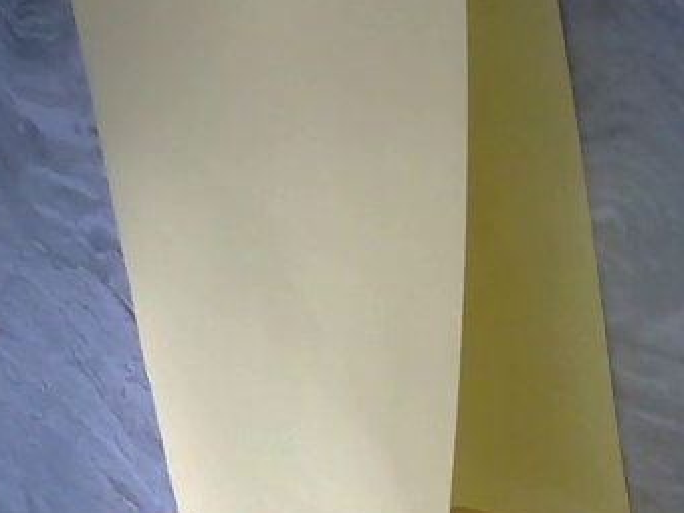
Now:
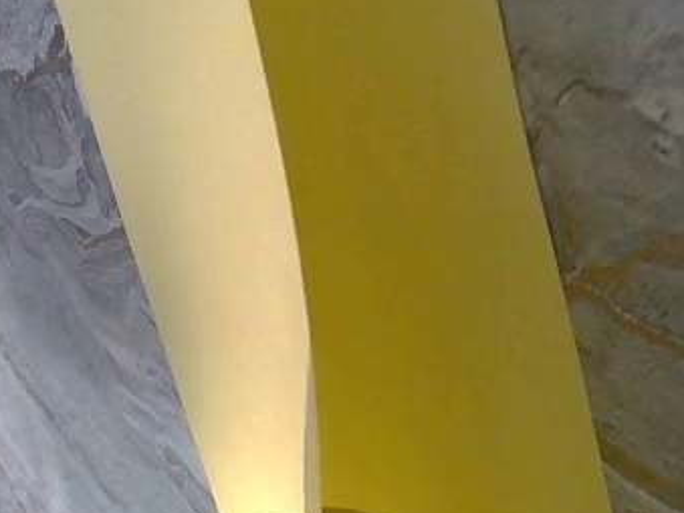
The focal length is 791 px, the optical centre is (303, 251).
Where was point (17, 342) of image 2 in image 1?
out of view
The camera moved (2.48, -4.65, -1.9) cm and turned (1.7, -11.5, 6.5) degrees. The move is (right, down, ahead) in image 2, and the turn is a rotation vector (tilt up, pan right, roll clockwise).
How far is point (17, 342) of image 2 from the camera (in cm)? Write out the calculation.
Match in image 1: out of view, so can't triangulate
Depth by eye ~ 31.2 cm
